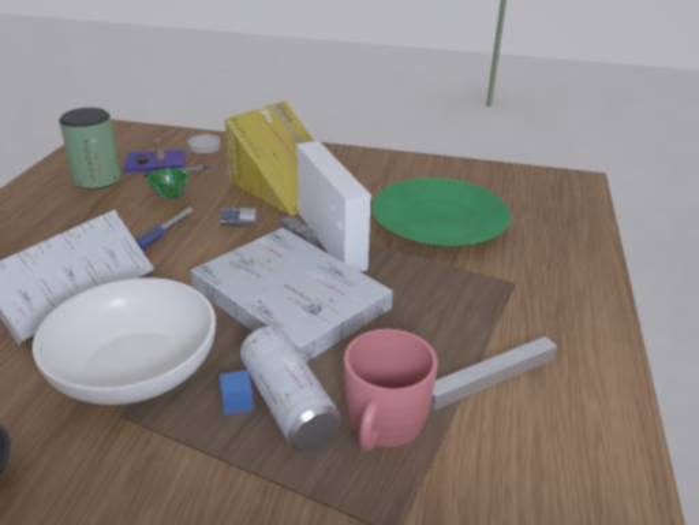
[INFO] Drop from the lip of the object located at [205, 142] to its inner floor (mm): 9 millimeters
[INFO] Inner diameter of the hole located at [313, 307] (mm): 22 millimeters
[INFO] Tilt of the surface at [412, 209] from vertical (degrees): 89 deg
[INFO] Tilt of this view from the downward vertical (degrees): 56 deg
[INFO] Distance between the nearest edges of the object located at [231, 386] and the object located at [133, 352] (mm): 22 millimeters
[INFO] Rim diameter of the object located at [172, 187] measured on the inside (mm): 60 millimeters
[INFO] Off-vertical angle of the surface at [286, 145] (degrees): 56 deg
